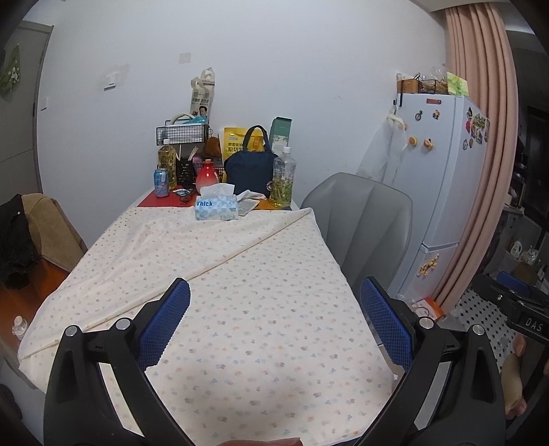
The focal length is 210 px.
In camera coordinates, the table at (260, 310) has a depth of 38 centimetres.
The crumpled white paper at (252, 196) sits 86 centimetres from the camera.
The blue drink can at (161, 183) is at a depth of 78 centimetres.
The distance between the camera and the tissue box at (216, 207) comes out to 65 centimetres.
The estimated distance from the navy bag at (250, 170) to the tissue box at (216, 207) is 27 centimetres.
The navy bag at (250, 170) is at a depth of 84 centimetres.
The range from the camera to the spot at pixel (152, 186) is 111 centimetres.
